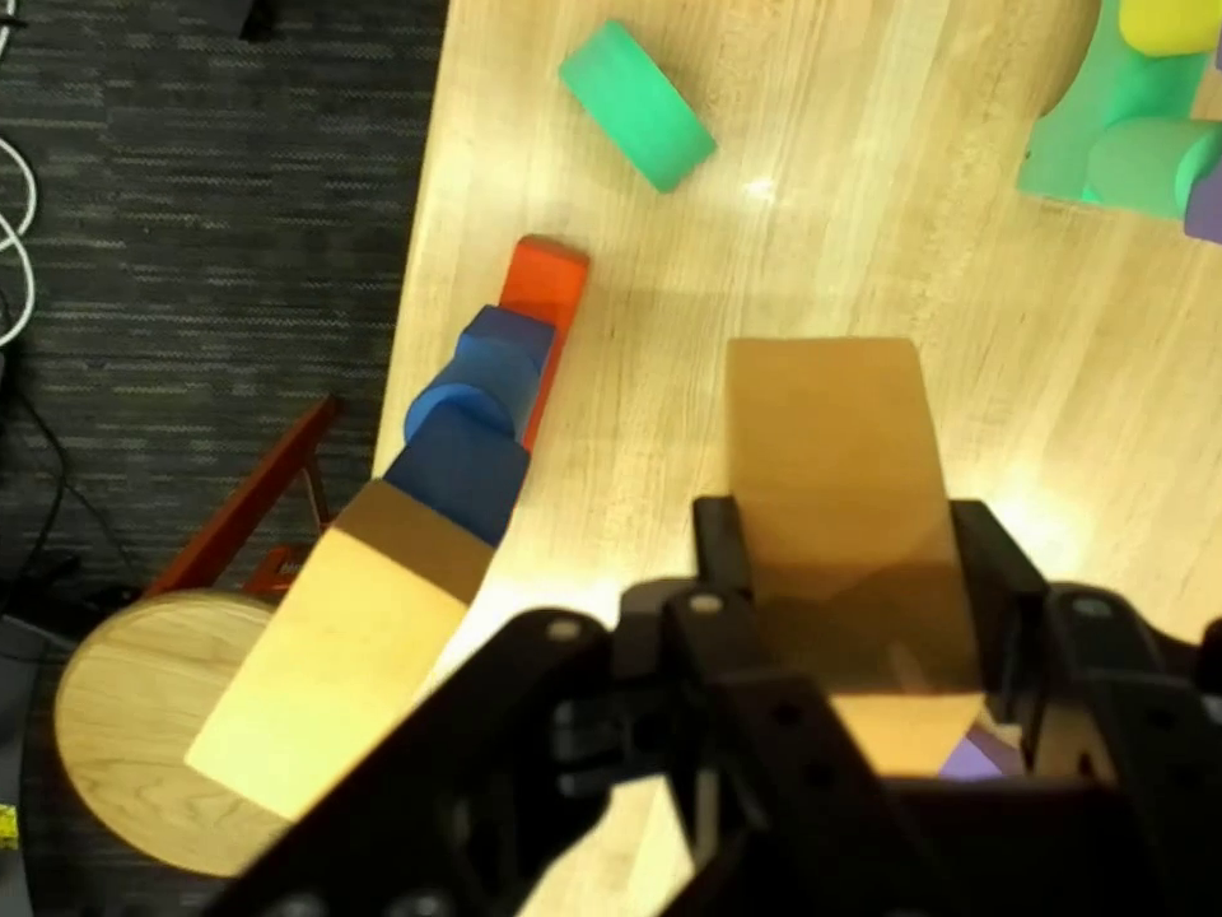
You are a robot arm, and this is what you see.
Q1. In a nearest-first ordering of the orange block at (549, 269) and the yellow block at (373, 609) by distance from the camera, would placing the yellow block at (373, 609) first be correct or wrong?
A) correct
B) wrong
A1. A

Q2. After turning the image a quarter turn clockwise, would the yellow block at (373, 609) sit above or below the green half-round block at (633, 103)?
A) below
B) above
A2. B

Q3. If the yellow block at (373, 609) were moved halfway toward the green half-round block at (633, 103), would it then be left of the green half-round block at (633, 103) in the camera's view?
A) yes
B) no
A3. A

Q4. If a fog effect that thickens with distance were added to this image, which of the yellow block at (373, 609) or the orange block at (549, 269) would stay more clearly visible?
A) the yellow block
B) the orange block
A4. A

